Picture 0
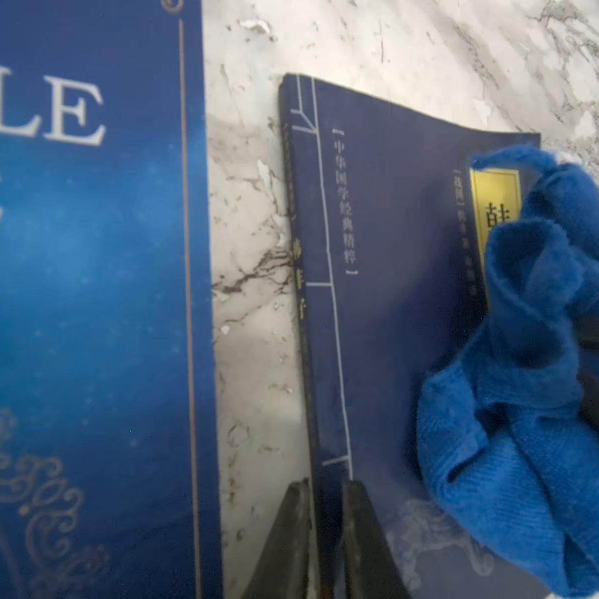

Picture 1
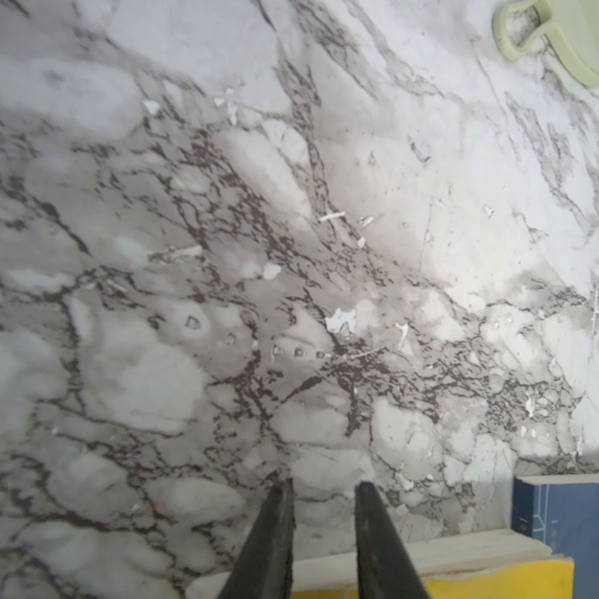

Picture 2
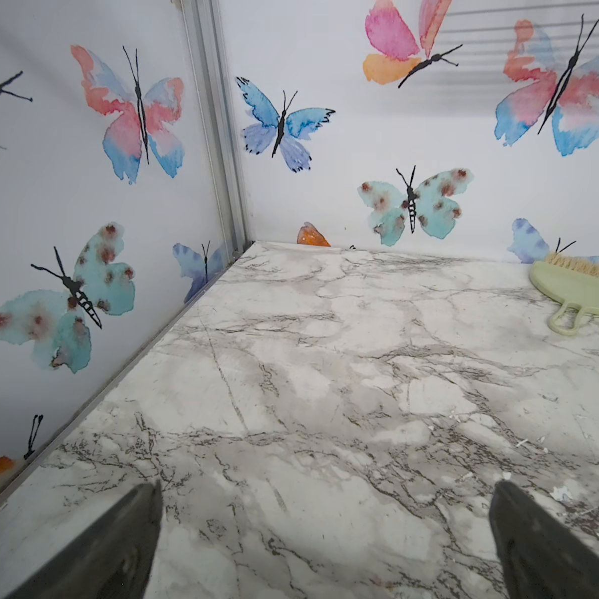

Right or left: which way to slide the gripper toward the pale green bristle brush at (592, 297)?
Right
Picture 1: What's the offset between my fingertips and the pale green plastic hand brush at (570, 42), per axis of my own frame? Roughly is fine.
Right by 15 centimetres, then up by 13 centimetres, then forward by 19 centimetres
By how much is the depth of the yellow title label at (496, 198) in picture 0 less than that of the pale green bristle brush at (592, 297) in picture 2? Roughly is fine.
23 centimetres
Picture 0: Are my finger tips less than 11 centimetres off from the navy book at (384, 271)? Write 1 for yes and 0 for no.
1
